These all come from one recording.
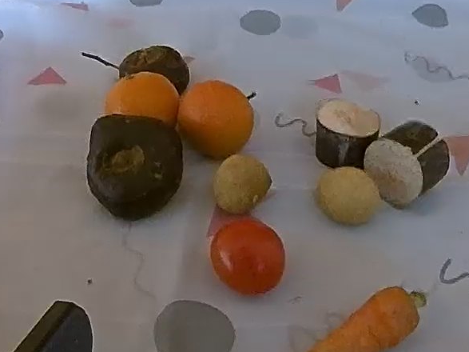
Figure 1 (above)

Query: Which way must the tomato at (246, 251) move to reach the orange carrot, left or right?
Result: right
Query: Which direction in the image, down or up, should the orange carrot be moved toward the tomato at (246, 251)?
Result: up
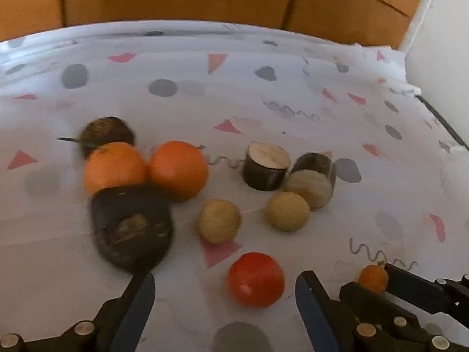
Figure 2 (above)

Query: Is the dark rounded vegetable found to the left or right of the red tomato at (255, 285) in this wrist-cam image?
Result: left
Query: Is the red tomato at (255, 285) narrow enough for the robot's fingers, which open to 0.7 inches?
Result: no
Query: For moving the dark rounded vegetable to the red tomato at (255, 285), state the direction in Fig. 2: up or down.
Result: down
